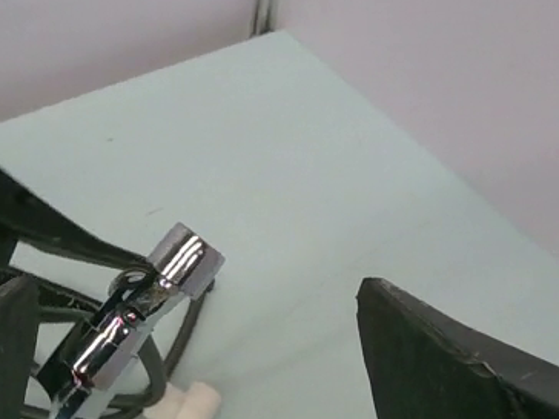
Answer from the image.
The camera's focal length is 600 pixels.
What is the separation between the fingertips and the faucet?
About 3.0 in.

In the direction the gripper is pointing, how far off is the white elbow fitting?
About 5.0 in.

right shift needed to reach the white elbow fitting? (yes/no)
No.

